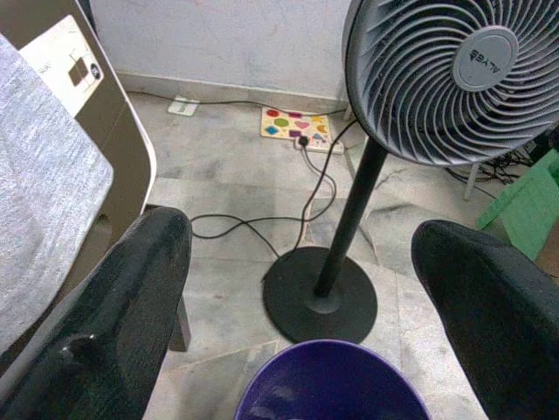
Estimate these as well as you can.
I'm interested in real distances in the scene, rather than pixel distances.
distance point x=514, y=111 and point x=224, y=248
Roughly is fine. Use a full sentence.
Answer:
distance from point x=514, y=111 to point x=224, y=248 is roughly 74 cm
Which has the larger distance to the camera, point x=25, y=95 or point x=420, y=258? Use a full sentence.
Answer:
Comparing point x=420, y=258 and point x=25, y=95, the more distant object is point x=25, y=95.
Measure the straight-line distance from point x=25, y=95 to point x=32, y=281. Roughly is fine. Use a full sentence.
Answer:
The distance from point x=25, y=95 to point x=32, y=281 is 10 cm.
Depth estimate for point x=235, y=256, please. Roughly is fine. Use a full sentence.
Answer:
Measured from the camera, point x=235, y=256 is 95 cm away.
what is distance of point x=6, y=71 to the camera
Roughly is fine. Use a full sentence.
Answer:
In this image, the depth of point x=6, y=71 is roughly 18 cm.
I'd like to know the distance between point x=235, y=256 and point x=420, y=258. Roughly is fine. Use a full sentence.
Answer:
The segment joining point x=235, y=256 and point x=420, y=258 has a length of 87 cm.
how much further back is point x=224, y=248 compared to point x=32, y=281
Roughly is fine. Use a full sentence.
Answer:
Along the viewing axis, point x=224, y=248 lies beyond point x=32, y=281 by 80 cm.
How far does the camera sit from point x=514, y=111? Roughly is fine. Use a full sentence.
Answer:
The range from the camera to point x=514, y=111 is 39 cm.
